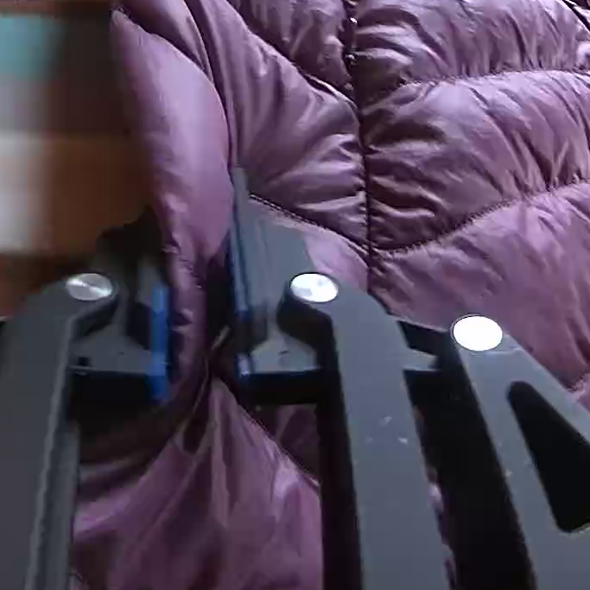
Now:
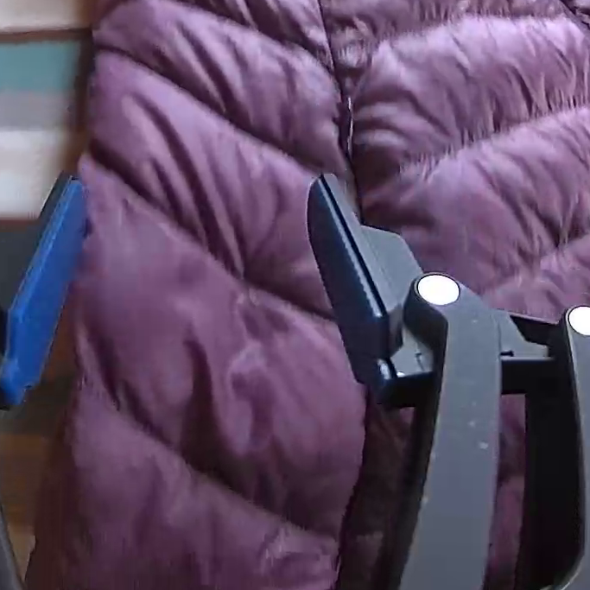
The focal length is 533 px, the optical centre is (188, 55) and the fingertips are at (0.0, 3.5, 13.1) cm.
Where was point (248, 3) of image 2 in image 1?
out of view
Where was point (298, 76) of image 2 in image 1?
out of view
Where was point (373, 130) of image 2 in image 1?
[376, 46]
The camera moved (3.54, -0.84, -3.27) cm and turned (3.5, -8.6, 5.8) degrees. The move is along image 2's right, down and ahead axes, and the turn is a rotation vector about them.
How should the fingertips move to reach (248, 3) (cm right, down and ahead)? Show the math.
In image 1: out of view, so can't triangulate
Estimated depth ~ 19.2 cm
Right of the camera = (x - centre x) * depth / focal length = (248 - 188) * 19.2 / 533 = 2.2 cm
Down from the camera = (y - centre y) * depth / focal length = (3 - 55) * 19.2 / 533 = -1.9 cm
Offset = (right, down, depth) - fingertips = (2.2, -1.9, 19.2) - (0.0, 3.5, 13.1) = (2.2, -5.4, 6.1) cm
Between the fingers? no
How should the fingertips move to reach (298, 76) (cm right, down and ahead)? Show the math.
In image 1: out of view, so can't triangulate
Estimated depth ~ 17.2 cm
Right of the camera = (x - centre x) * depth / focal length = (298 - 188) * 17.2 / 533 = 3.5 cm
Down from the camera = (y - centre y) * depth / focal length = (76 - 55) * 17.2 / 533 = 0.7 cm
Offset = (right, down, depth) - fingertips = (3.5, 0.7, 17.2) - (0.0, 3.5, 13.1) = (3.5, -2.8, 4.1) cm
Between the fingers? no
